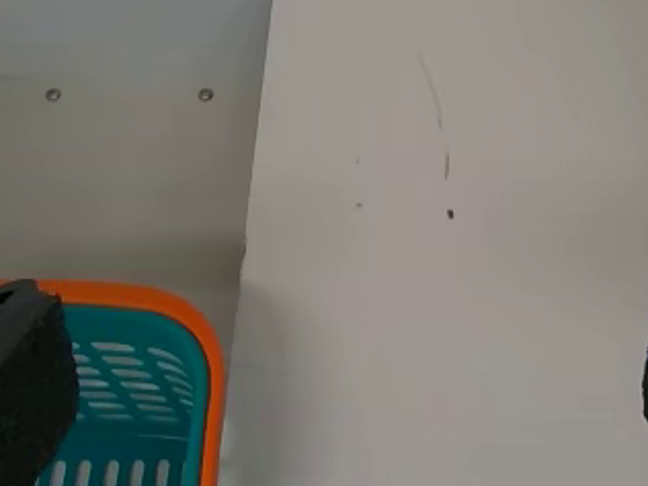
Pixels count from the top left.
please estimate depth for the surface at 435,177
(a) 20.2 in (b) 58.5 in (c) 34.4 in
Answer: a
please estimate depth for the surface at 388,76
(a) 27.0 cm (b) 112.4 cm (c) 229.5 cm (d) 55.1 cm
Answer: d
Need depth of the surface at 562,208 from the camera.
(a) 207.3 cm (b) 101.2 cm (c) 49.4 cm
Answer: c
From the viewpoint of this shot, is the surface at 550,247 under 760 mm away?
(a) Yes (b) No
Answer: a
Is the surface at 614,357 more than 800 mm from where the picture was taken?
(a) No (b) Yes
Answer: a
